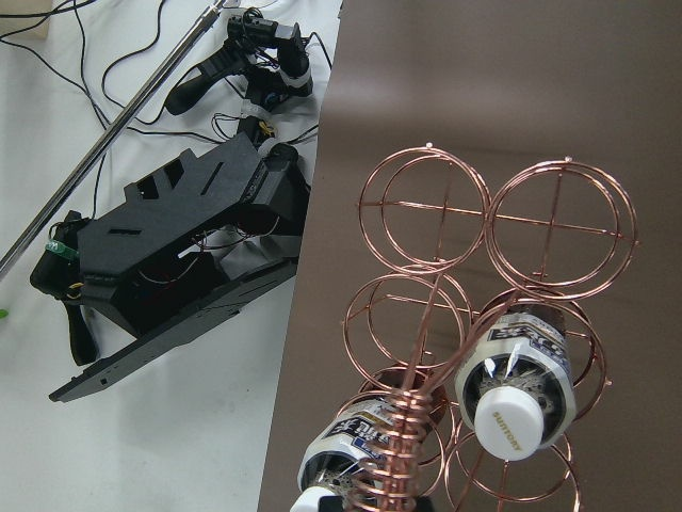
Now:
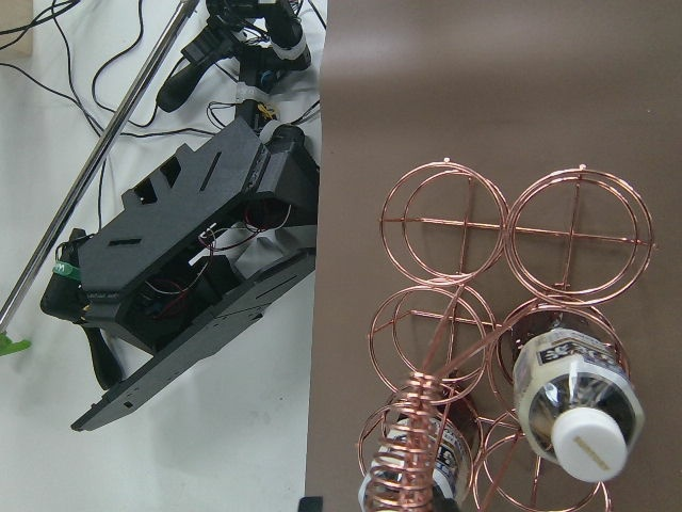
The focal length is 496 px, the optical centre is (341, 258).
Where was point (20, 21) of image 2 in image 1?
[42, 8]
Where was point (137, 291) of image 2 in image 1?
[130, 277]
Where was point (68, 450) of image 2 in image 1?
[33, 420]
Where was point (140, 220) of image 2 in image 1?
[140, 213]
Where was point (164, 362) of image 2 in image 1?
[147, 345]
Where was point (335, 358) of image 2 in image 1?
[303, 358]
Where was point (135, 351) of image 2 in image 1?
[115, 332]
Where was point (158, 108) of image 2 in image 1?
[164, 109]
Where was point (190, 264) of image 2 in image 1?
[178, 257]
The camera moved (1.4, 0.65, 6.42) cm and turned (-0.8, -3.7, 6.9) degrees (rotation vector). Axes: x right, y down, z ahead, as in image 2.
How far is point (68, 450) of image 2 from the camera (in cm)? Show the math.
Match in image 1: (33, 420)
Lens distortion: small
Without the rotation = (33, 420) rotated by (0.8, 3.7, -6.9) degrees = (97, 439)
Parallax in x = 97 - 68 = 29 px
Pixels from centre = 97 - 341 = -244 px
Depth = (focal length · move right - pixels from centre · move ahead) / parallax = (496 · 1.4 - (-244) · 6.42) / 29 = (694.4 - (-1566.48)) / 29 = 2260.88 / 29 = 78.0 cm
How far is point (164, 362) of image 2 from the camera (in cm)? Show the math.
Match in image 1: (147, 345)
Lens distortion: small
Without the rotation = (147, 345) rotated by (0.8, 3.7, -6.9) degrees = (194, 356)
Parallax in x = 194 - 164 = 30 px
Pixels from centre = 194 - 341 = -147 px
Depth = (focal length · move right - pixels from centre · move ahead) / parallax = (496 · 1.4 - (-147) · 6.42) / 30 = (694.4 - (-943.74)) / 30 = 1638.14 / 30 = 54.6 cm
